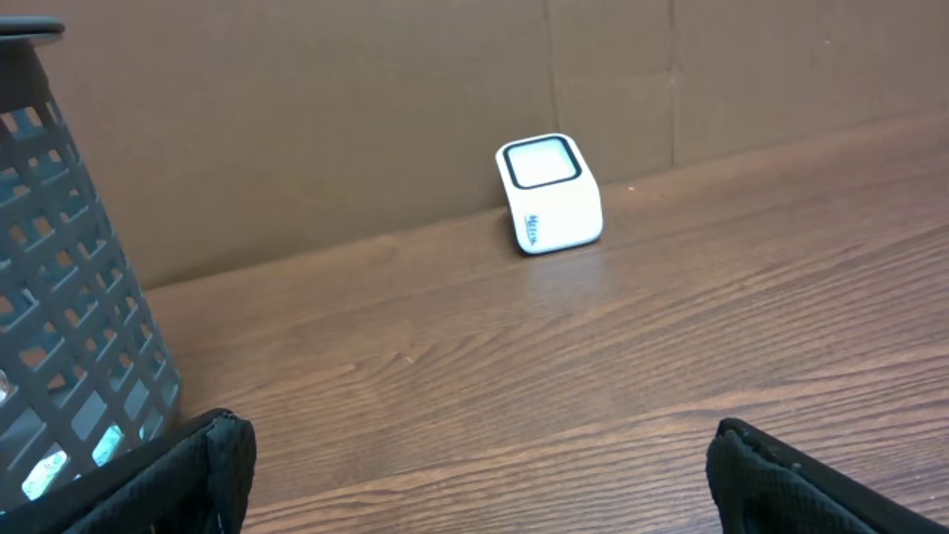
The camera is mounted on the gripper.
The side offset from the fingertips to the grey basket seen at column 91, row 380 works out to 21 centimeters left.
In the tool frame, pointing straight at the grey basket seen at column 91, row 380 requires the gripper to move down.
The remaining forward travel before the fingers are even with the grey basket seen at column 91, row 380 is 13 centimeters.
